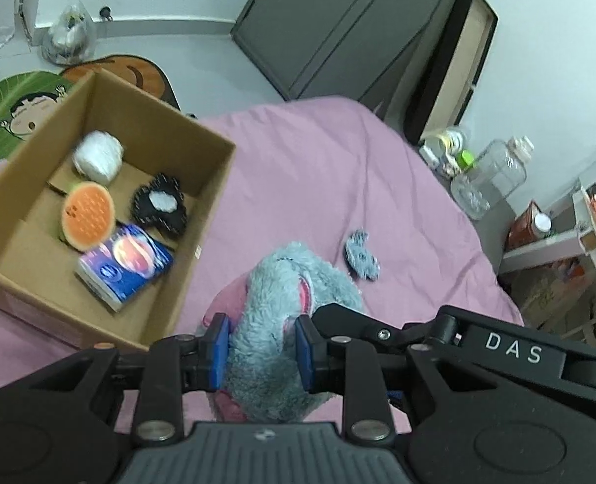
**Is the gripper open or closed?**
The gripper is partly open, with the plush item between its jaws.

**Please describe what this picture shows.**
A black gripper with blue pads is positioned at a fluffy blue-grey and pink plush item on a surface covered in pink fabric, beside an open cardboard box containing several small items, with bottles and other household objects in the background.

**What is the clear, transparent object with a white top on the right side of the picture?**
It is a bottle.

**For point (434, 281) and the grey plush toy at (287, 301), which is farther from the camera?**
point (434, 281)

